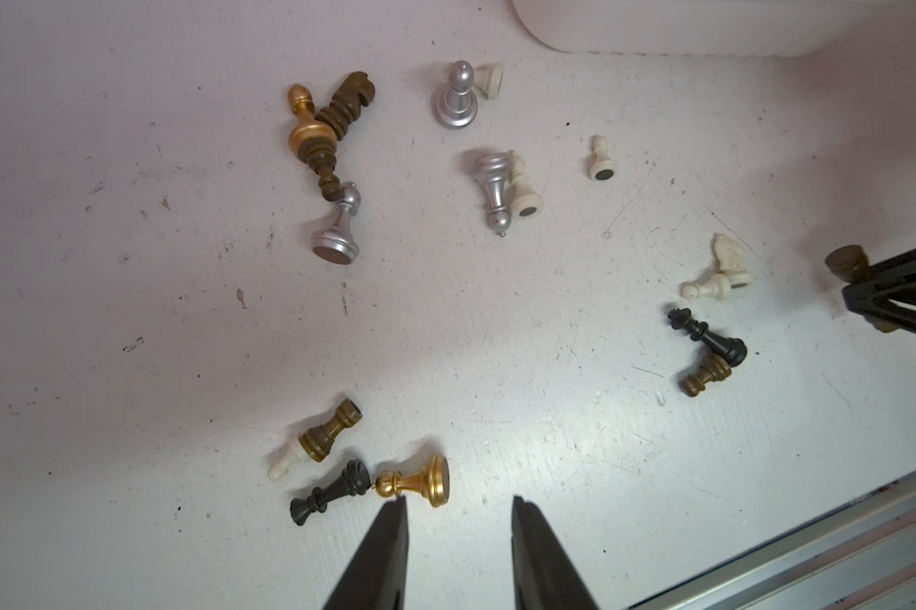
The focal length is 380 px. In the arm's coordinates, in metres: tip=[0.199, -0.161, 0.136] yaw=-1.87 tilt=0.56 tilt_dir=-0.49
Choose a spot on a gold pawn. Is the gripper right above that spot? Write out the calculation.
Gold pawn: pixel (420, 482)
Where the gripper would land: (430, 419)
Gap right in the image ≈ -0.007 m
Gap up in the image ≈ -0.028 m
Image right, in the arm's axes = (cos(yaw), sin(yaw)) = (cos(-1.87), sin(-1.87)) = (-0.295, -0.956)
Image up, in the arm's axes = (-sin(yaw), cos(yaw)) = (0.956, -0.295)
Move = gap right × image right + gap up × image up = -0.007 × (-0.295, -0.956) + (-0.028) × (0.956, -0.295) = (-0.025, 0.015) m
Target = tip + move = (0.199, -0.161) + (-0.025, 0.015) = (0.174, -0.146) m
Distance to move = √((-0.025)² + 0.015²) = 0.029 m
Lined up (within 0.02 m)? 0.029 ≥ 0.02, so no
